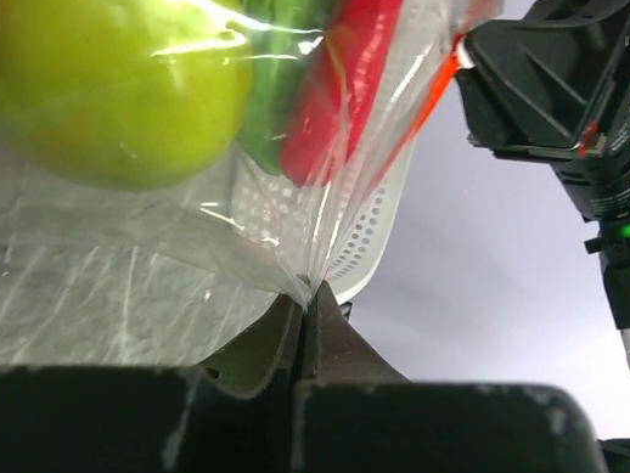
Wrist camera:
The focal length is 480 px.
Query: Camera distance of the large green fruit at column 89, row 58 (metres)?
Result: 0.138 m
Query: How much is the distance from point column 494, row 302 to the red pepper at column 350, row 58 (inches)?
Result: 26.1 in
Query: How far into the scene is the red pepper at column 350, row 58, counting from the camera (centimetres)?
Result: 17.3 cm
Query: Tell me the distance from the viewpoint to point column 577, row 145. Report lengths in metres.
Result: 0.233 m
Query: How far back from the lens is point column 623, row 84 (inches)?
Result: 9.6 in
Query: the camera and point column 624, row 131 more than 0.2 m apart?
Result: Yes
